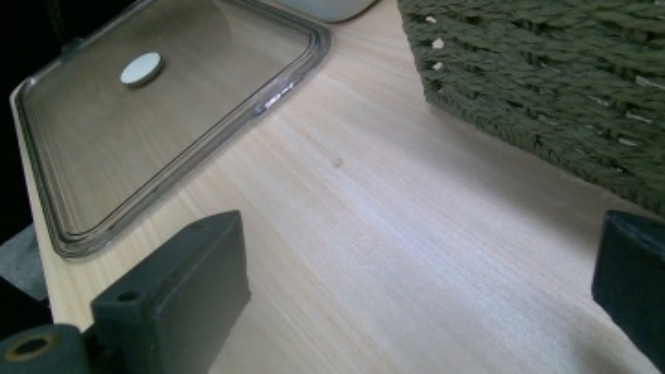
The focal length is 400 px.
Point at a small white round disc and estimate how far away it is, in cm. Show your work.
Pixel: (142, 69)
Endpoints: (121, 81), (161, 58)
Apparent span = sqrt((161 - 121)**2 + (81 - 58)**2) = 46 px
Actual span ~ 3.5 cm
Depth = focal length * actual span / apparent span = 400 * 3.5 / 46 = 30.4 cm
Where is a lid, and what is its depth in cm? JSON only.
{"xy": [137, 104], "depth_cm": 29.3}
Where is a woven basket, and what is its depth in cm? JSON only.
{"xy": [610, 72], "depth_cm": 10.7}
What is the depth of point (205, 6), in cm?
35.7
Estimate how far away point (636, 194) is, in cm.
12.9
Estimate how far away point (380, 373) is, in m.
0.130
